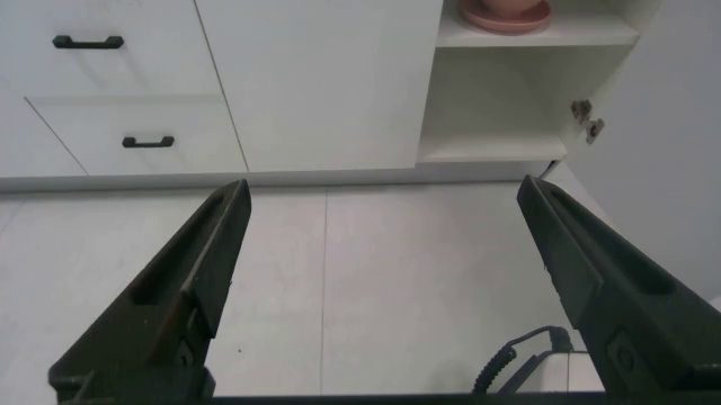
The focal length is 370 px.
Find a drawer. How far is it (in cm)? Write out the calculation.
Pixel: (98, 124)
Opposite edges: (58, 137), (234, 134)
Apparent size = √((234 - 58)² + (137 - 134)²) = 176 px
True size ≈ 36.1 cm
Distance = focal length × true size / apparent size = 370 × 36.1 / 176 = 75.9 cm
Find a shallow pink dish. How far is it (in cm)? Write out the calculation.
Pixel: (481, 17)
Opposite edges: (464, 16), (550, 16)
Apparent size = 550 - 464 = 86 px
True size ≈ 15.3 cm
Distance = focal length × true size / apparent size = 370 × 15.3 / 86 = 65.8 cm
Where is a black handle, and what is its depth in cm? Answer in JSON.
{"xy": [63, 43], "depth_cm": 58.7}
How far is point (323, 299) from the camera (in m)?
0.777
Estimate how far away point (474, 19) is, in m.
0.668
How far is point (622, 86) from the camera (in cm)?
70.1
